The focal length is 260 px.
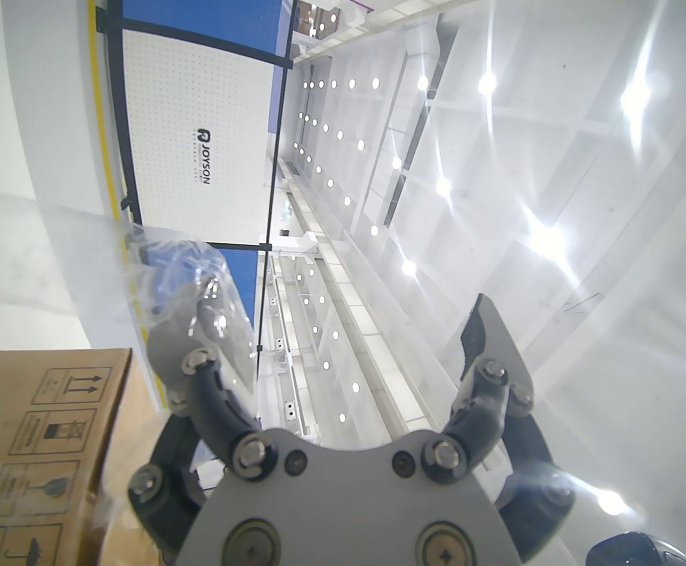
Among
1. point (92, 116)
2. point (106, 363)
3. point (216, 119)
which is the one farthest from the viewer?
point (216, 119)

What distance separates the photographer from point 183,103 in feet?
5.531

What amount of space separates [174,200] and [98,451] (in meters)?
2.357

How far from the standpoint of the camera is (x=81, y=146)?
52.23 inches

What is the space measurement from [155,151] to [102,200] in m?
0.504

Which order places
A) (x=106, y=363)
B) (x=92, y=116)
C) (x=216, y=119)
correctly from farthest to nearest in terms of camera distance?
(x=216, y=119), (x=92, y=116), (x=106, y=363)

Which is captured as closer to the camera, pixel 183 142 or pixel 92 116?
pixel 92 116

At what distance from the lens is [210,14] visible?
1.451 metres

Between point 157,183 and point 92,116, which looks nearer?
point 92,116

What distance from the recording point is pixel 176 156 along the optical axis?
1848mm

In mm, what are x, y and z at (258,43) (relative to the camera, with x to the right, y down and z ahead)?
(-617, -1597, 1618)

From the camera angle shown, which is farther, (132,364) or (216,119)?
(216,119)

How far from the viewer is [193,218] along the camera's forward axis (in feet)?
6.994

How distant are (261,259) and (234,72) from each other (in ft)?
5.026

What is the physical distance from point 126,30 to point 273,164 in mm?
1175

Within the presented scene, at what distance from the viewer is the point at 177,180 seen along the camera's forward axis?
76.30 inches

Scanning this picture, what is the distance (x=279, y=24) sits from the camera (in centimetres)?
158.7

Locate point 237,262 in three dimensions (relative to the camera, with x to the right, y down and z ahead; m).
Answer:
(-1.097, -0.202, 2.481)

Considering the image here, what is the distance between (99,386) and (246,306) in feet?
9.168

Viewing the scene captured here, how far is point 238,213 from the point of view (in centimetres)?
223.0

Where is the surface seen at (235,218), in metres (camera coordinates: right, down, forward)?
(-1.011, -0.569, 2.247)

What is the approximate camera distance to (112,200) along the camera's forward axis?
1.757 meters

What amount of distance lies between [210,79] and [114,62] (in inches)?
22.46
